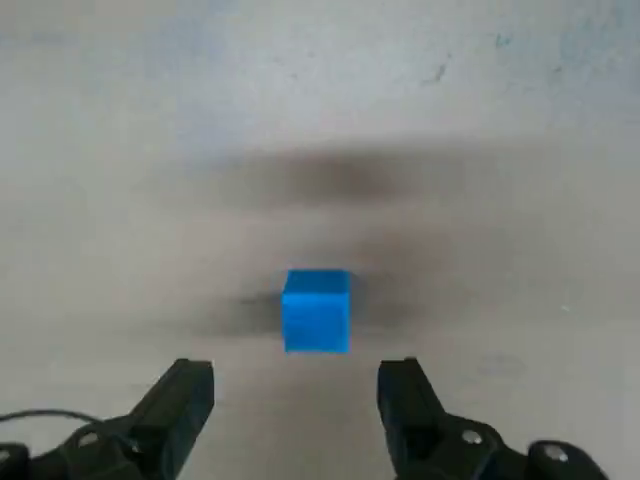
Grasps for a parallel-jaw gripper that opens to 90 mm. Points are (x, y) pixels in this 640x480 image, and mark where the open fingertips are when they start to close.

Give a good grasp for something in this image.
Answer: [[268, 302], [366, 303]]

